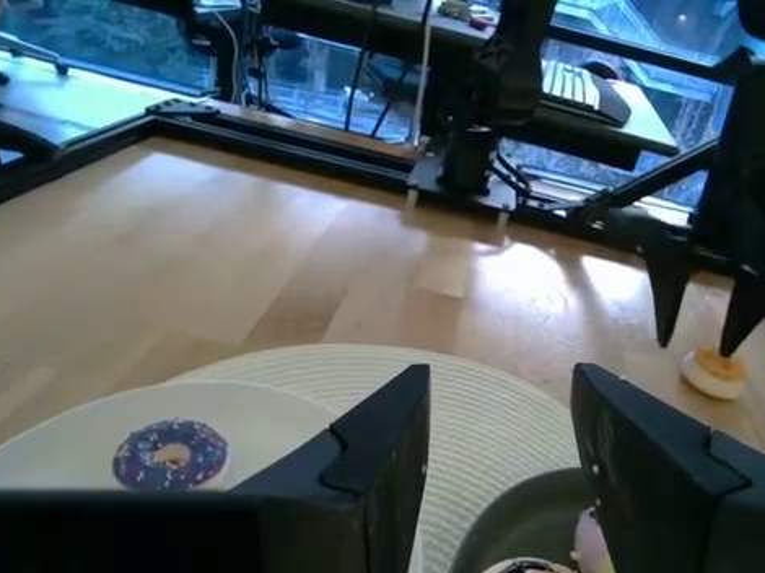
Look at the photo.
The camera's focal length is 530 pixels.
Compared with the jaws, the orange donut is off to the right.
The approach depth from the fingertips to the orange donut is about 266mm.
